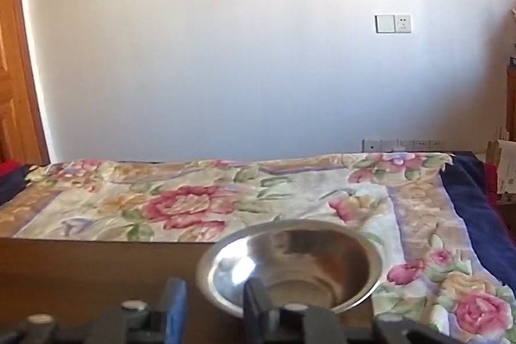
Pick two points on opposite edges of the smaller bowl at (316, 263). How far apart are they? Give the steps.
Physical size ~ 13.3 cm
Edge pixels: (197, 271), (382, 264)
Size in pixels = sqrt((382 - 197)**2 + (271 - 264)**2) = 185 px
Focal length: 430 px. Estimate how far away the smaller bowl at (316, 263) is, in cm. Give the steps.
Distance = focal length * physical size / size in pixels = 430 * 13.3 / 185 = 30.9 cm
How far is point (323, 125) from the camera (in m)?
2.033
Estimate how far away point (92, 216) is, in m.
1.185
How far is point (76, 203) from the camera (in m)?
1.265
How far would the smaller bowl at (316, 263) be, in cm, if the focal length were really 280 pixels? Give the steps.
Distance = focal length * physical size / size in pixels = 280 * 13.3 / 185 = 20.1 cm
